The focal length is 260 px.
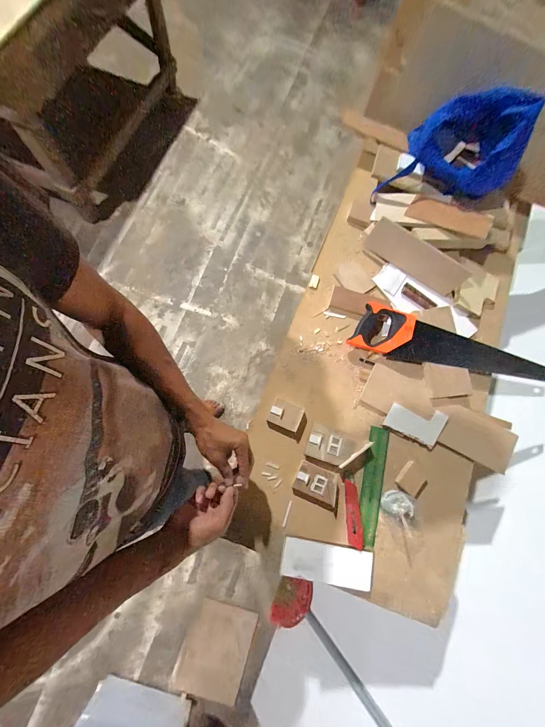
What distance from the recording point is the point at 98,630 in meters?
1.159

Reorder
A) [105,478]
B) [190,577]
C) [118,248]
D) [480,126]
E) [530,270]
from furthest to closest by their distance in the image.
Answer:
[118,248]
[190,577]
[530,270]
[480,126]
[105,478]

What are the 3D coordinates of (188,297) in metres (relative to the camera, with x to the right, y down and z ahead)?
(-0.480, -0.377, 1.485)

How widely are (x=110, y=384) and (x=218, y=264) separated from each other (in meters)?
1.345

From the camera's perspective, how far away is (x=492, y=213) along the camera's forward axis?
633 mm

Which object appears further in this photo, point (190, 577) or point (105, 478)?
point (190, 577)

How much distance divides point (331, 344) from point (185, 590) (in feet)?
4.413

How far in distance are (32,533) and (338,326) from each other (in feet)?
2.028

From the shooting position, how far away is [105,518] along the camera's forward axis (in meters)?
0.290

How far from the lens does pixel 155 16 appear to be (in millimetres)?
1413

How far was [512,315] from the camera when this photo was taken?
987 mm

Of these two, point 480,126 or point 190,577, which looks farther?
point 190,577

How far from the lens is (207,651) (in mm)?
1189

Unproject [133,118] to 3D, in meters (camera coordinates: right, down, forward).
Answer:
(-0.877, -1.546, 1.640)

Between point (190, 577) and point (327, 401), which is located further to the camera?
point (190, 577)

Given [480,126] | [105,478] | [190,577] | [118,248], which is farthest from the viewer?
[118,248]

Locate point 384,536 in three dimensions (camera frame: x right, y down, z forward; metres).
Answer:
(0.248, 0.383, 0.577)

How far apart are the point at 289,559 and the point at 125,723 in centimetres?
117.3

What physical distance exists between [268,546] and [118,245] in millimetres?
1733

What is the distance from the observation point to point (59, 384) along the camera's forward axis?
7.97 inches

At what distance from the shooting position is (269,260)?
1550mm

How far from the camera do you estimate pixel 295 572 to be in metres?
0.541

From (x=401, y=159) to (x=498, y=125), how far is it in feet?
0.612
